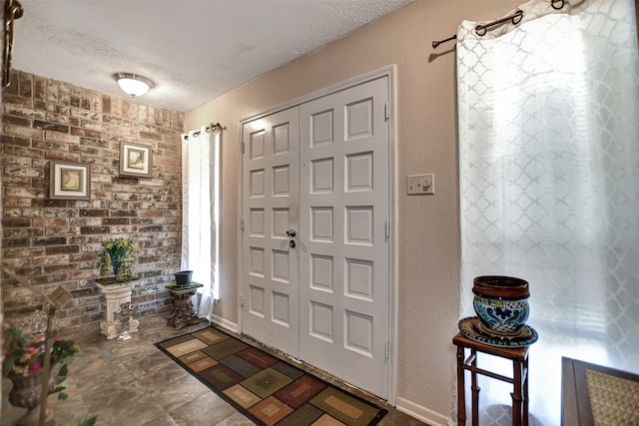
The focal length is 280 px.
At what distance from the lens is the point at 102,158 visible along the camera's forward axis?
296 cm

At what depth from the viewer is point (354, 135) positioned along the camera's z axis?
77.2 inches

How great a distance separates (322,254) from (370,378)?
0.89 meters

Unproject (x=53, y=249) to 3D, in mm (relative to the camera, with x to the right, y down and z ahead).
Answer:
(-2544, 353, 2643)

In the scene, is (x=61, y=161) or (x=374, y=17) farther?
(x=61, y=161)

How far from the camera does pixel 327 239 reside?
6.92 feet

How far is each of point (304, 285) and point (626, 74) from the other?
210 centimetres

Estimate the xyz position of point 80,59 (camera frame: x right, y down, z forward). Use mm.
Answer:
(-2034, -1308, 2352)

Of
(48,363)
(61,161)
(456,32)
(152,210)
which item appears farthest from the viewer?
(152,210)

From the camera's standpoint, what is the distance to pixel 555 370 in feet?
4.06

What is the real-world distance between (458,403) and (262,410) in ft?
3.81

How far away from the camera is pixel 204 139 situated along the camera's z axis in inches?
126

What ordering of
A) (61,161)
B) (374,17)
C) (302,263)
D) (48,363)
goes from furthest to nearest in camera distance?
(61,161)
(302,263)
(374,17)
(48,363)

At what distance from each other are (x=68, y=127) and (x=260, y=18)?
2.32 m

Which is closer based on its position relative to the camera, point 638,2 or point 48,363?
point 48,363

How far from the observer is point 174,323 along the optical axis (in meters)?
2.95

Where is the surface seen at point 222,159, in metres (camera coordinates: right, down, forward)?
(-1.08, -0.60, 3.07)

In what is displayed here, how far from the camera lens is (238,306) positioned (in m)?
2.82

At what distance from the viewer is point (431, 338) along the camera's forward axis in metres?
1.61

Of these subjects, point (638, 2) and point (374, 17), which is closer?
point (638, 2)

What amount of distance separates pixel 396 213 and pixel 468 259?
1.60 ft

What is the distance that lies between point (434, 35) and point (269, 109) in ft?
4.84

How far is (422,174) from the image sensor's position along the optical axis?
1662 millimetres
